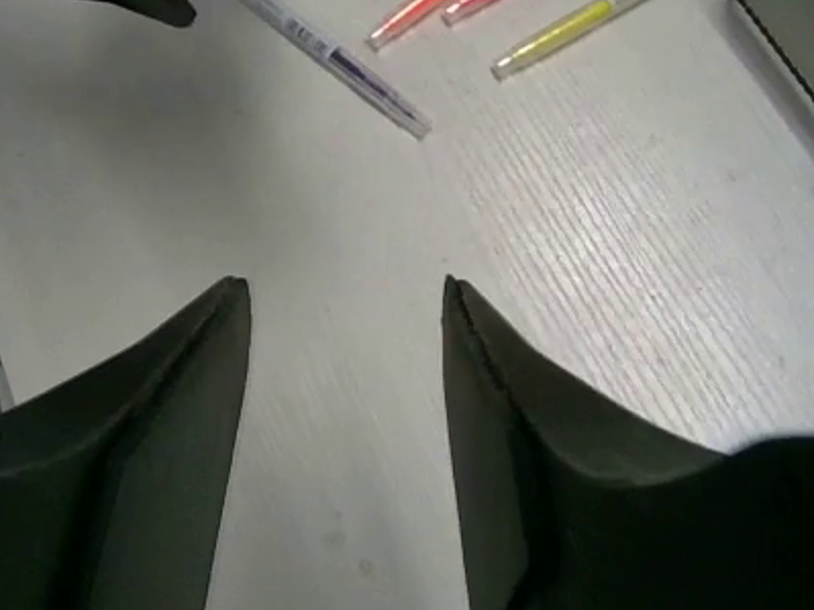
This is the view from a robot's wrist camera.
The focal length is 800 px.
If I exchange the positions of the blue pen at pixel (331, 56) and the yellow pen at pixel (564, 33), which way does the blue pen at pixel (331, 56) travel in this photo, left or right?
Right.

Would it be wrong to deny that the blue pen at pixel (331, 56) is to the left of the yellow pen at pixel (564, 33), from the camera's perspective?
Yes.

